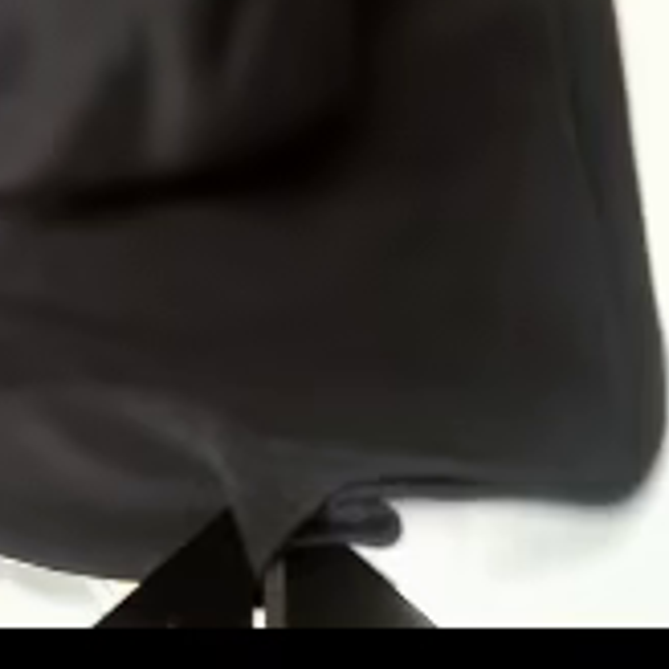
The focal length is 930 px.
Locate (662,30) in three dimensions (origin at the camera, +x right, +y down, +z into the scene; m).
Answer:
(0.066, -0.061, 0.196)

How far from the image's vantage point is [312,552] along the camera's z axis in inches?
6.24

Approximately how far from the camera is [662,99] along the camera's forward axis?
200 millimetres

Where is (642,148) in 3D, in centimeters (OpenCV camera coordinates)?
(6.5, -4.0, 20.6)

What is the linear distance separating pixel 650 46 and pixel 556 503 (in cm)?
11.6

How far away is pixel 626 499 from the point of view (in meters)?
0.237

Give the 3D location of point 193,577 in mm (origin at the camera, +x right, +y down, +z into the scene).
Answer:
(-22, 38, 146)

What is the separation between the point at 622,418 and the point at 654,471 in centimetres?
1.4

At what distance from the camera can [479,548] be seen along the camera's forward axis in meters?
0.272

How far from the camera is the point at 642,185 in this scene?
0.209 metres

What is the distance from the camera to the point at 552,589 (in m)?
0.259

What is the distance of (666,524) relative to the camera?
9.11 inches

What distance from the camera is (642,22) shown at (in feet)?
0.649

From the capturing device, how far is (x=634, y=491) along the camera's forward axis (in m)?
0.235
